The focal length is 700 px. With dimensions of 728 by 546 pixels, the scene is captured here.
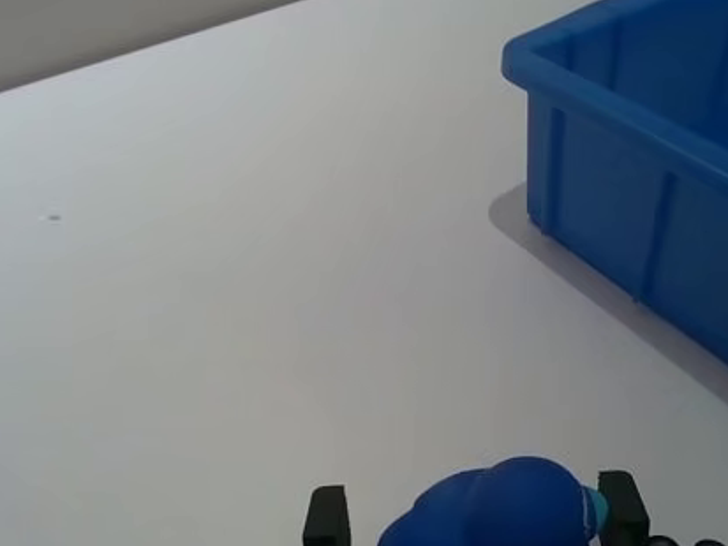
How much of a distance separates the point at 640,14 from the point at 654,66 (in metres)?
0.027

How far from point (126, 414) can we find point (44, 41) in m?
0.276

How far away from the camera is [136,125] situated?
35.9cm

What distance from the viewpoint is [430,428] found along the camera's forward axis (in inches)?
8.19

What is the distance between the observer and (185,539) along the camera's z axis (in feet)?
0.632

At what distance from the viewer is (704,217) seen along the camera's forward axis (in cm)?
18.7

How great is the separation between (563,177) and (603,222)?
0.85 inches

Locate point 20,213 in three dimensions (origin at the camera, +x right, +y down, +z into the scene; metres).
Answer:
(-0.147, -0.026, 0.315)

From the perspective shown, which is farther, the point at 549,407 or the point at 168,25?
the point at 168,25

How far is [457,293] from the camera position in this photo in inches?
9.73

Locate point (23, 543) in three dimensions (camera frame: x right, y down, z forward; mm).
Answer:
(-92, 74, 199)

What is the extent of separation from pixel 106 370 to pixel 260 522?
83 mm

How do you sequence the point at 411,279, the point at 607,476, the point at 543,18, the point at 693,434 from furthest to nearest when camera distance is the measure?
the point at 543,18 > the point at 411,279 > the point at 693,434 > the point at 607,476

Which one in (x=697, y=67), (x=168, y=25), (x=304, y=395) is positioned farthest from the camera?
(x=168, y=25)

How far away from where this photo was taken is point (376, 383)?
223 millimetres

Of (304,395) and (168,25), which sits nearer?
(304,395)

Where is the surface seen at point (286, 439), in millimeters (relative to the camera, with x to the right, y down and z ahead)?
(-23, 50, 212)

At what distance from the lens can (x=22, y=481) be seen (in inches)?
8.41

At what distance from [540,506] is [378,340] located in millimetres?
104

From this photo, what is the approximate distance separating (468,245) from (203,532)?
5.37 inches

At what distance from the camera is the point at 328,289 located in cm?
25.7

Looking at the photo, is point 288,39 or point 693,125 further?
point 288,39

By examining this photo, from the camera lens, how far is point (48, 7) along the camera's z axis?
1.319 feet
